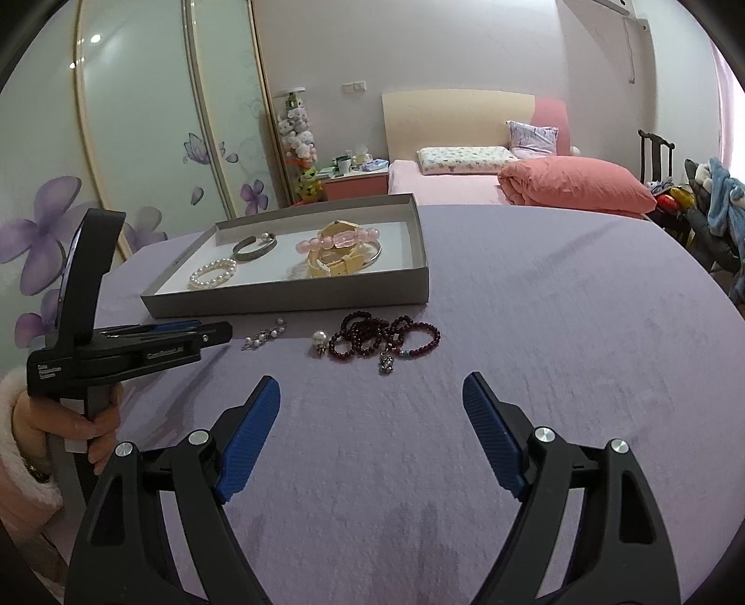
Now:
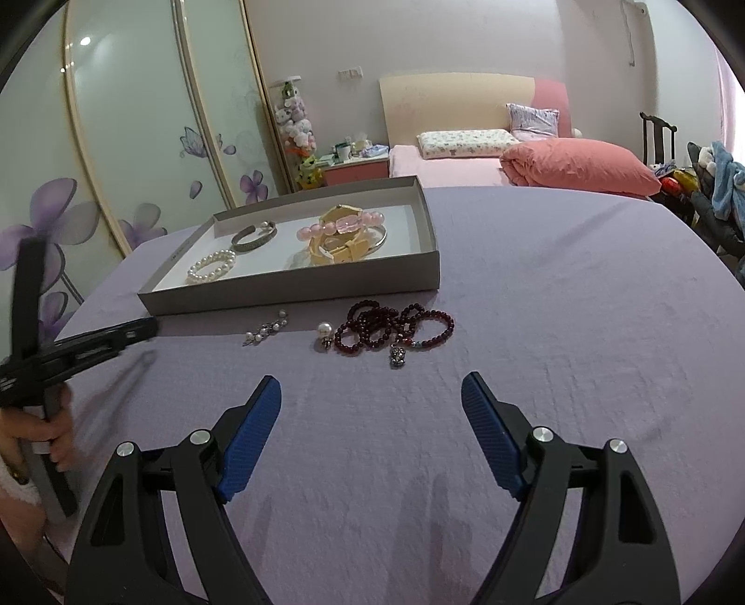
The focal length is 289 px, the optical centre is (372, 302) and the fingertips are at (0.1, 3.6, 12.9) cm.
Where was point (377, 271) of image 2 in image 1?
[370, 284]
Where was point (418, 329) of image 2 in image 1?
[407, 339]
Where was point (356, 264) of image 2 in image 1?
[351, 277]
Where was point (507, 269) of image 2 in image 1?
[495, 285]
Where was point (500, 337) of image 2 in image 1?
[484, 348]
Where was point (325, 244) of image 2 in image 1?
[322, 257]
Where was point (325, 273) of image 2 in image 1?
[322, 285]
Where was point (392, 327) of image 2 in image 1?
[382, 337]
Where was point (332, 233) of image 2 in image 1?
[330, 247]
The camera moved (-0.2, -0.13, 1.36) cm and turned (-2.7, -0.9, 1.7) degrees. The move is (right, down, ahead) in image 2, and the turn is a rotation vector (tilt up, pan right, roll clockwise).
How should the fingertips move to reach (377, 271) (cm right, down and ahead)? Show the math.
In image 1: (370, 284)
Lens distortion: small
Corrected for the turn = (370, 284) rotated by (2.7, 0.9, -1.7) degrees = (374, 270)
Parallax in x = 374 - 377 = -3 px, too small to triangulate
Depth: about 21.1 cm
Right of the camera = (x - centre x) * depth / focal length = (377 - 372) * 21.1 / 289 = 0.4 cm
Down from the camera = (y - centre y) * depth / focal length = (271 - 302) * 21.1 / 289 = -2.3 cm
Offset = (right, down, depth) - fingertips = (0.4, -2.3, 21.1) - (0.1, 3.6, 12.9) = (0.3, -5.9, 8.2) cm
Between the fingers? no
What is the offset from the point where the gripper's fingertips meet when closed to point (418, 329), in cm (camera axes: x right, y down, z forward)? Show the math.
In image 1: (407, 339)
Lens distortion: small
Corrected for the turn = (407, 339) rotated by (2.7, 0.9, -1.7) degrees = (412, 324)
Parallax in x = 412 - 418 = -6 px, too small to triangulate
Depth: about 19.5 cm
Right of the camera = (x - centre x) * depth / focal length = (418 - 372) * 19.5 / 289 = 3.1 cm
Down from the camera = (y - centre y) * depth / focal length = (329 - 302) * 19.5 / 289 = 1.8 cm
Offset = (right, down, depth) - fingertips = (3.1, 1.8, 19.5) - (0.1, 3.6, 12.9) = (3.0, -1.8, 6.6) cm
Between the fingers? no
